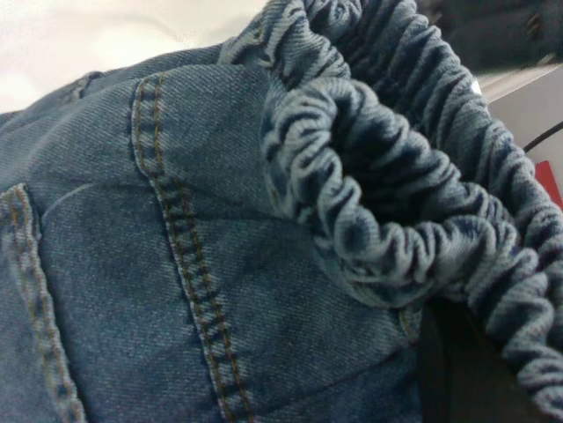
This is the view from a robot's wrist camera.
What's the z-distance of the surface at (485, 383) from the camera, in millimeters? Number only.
91

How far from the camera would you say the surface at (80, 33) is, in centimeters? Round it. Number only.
40

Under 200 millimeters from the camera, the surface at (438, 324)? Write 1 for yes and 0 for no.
1

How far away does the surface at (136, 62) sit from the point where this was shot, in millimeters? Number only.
420

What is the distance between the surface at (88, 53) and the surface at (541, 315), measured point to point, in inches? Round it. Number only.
15

